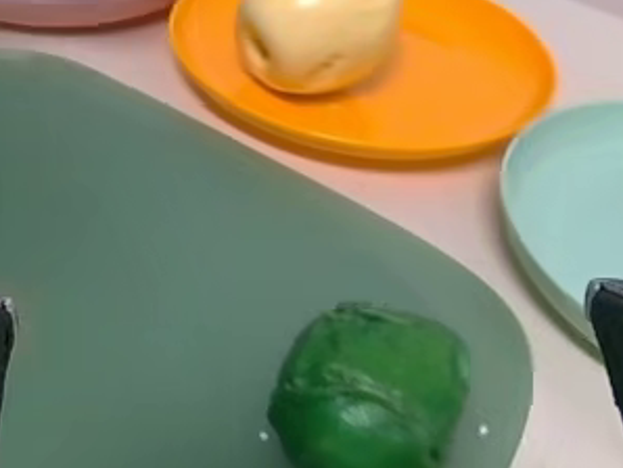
Which lies at the greater depth: the surface at [456, 389] or the orange-yellow plate at [454, 84]? The orange-yellow plate at [454, 84]
What's the depth of the surface at [521, 122] in this frame? Approximately 40.1 cm
Work out how far the surface at [26, 113] is from the orange-yellow plate at [454, 84]. Approximately 21.3 cm
